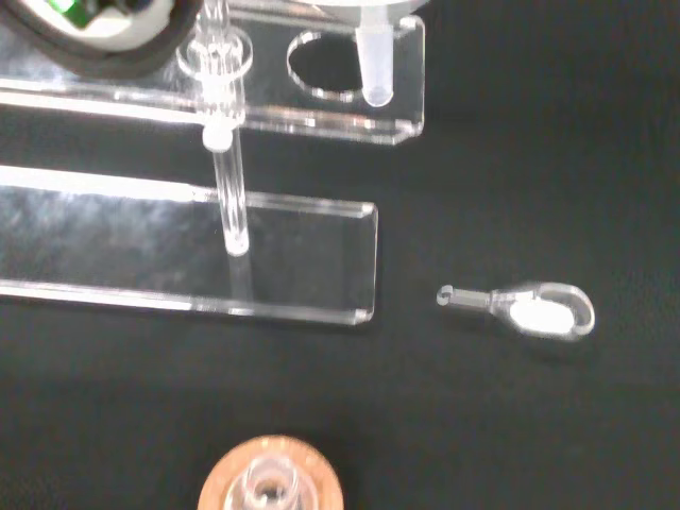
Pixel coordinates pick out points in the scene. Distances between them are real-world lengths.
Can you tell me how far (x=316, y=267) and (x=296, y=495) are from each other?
18.6 centimetres

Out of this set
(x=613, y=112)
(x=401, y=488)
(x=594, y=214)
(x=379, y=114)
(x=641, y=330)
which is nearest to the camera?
(x=379, y=114)

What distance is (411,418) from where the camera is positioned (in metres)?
0.413

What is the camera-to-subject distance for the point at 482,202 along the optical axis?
50.6cm

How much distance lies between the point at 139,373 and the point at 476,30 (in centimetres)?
42.8

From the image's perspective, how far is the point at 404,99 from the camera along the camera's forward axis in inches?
11.79

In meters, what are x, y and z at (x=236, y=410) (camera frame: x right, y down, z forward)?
(-0.067, 0.097, 0.407)

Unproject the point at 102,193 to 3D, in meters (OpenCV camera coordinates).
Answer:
(-0.176, -0.046, 0.479)

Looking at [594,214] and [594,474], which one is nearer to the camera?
[594,474]

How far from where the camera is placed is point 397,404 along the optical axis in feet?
1.368

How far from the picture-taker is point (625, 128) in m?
0.560

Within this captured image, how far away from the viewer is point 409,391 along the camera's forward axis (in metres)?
0.422

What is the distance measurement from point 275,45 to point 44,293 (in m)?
0.244

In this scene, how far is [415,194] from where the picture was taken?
504 mm

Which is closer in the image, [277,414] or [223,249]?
[277,414]

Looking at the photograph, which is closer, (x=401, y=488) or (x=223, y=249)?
(x=401, y=488)

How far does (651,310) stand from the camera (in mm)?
468

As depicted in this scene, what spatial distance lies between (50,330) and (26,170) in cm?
13.6

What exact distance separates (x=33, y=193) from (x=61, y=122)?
0.069 meters

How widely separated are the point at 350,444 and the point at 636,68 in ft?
1.439

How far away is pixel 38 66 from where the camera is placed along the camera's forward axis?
29.2cm

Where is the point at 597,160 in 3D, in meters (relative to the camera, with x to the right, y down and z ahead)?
(0.209, -0.079, 0.538)

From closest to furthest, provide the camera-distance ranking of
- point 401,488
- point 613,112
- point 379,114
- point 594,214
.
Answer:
point 379,114 → point 401,488 → point 594,214 → point 613,112
